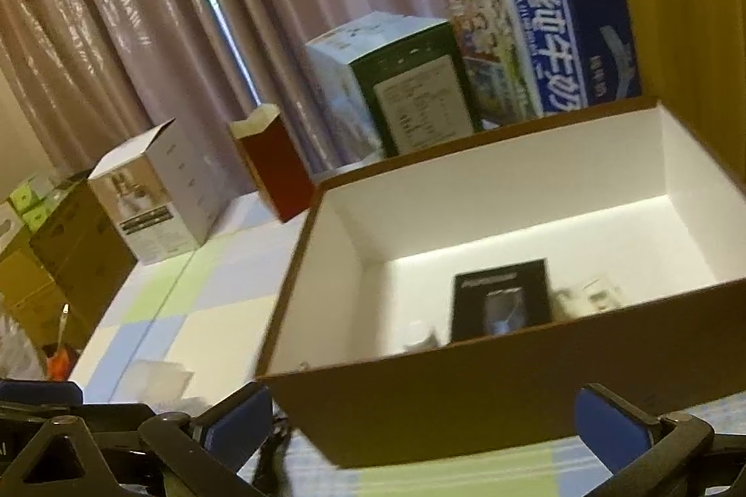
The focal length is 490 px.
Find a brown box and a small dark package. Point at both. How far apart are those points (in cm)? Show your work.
Brown box: at (610, 193), depth ≈ 47.3 cm
Small dark package: at (500, 300), depth ≈ 38.1 cm
Difference in the image plane ≈ 16.6 cm
Depth difference = 47.3 - 38.1 = 9.2 cm
Distance = √(difference in the image plane² + depth difference²) = √(16.6² + 9.2²) = 19.0 cm
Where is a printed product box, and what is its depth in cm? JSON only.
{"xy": [544, 35], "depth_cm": 49.4}
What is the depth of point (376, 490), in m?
0.341
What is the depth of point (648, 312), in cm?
24.2
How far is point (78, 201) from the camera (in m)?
1.227
